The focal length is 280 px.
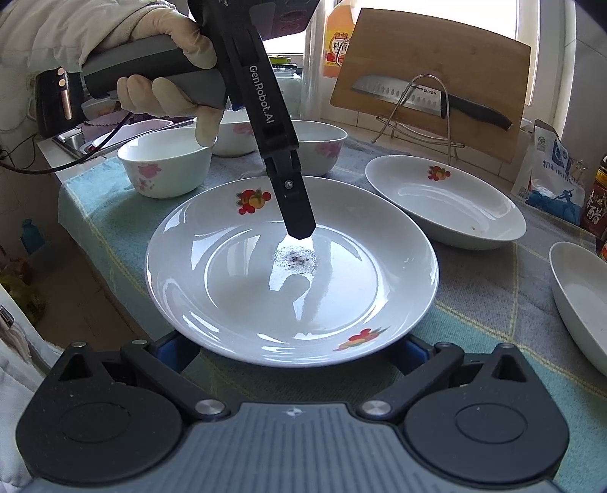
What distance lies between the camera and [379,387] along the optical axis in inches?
4.81

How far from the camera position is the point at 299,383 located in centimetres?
12.5

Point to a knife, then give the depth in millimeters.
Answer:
(427, 98), 375 millimeters

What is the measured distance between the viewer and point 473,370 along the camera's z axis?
7.5cm

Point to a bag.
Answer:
[550, 178]

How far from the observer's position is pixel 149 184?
244 mm

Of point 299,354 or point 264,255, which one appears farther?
point 264,255

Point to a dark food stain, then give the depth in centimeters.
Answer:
(296,259), 17.6 centimeters

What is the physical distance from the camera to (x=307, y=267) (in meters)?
0.171

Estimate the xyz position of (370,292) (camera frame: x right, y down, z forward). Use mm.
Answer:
(43, 21, 155)

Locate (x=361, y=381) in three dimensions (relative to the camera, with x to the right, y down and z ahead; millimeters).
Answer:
(32, 60, 124)

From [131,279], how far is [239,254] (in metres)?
0.095

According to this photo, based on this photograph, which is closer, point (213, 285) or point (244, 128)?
point (213, 285)

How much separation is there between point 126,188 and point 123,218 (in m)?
0.078

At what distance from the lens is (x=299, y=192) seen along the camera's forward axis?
139 mm

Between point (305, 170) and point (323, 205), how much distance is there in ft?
0.311

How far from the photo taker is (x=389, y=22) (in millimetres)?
373

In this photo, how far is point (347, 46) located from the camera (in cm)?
47.1

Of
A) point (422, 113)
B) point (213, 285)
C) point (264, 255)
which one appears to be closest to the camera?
point (213, 285)
